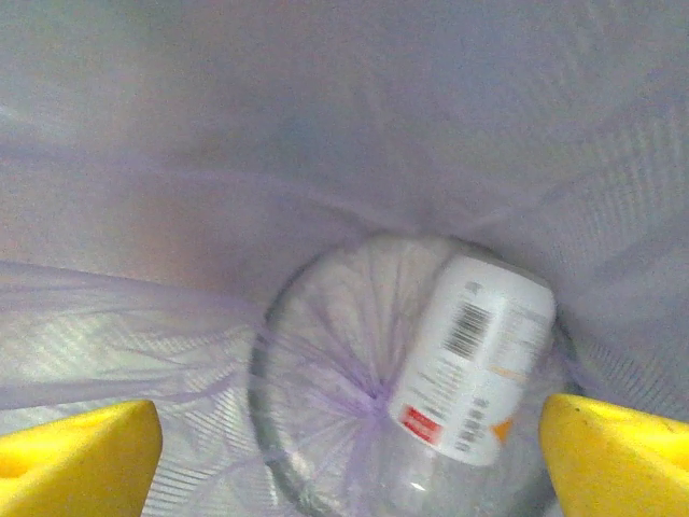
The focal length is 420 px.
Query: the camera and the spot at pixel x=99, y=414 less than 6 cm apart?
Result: Nope
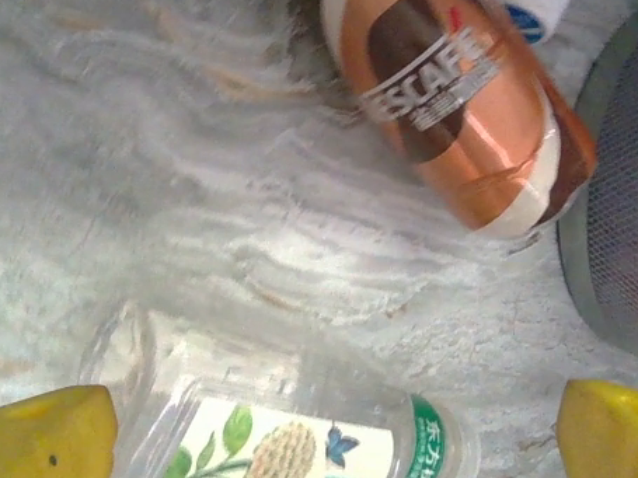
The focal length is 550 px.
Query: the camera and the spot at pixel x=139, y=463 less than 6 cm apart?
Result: Nope
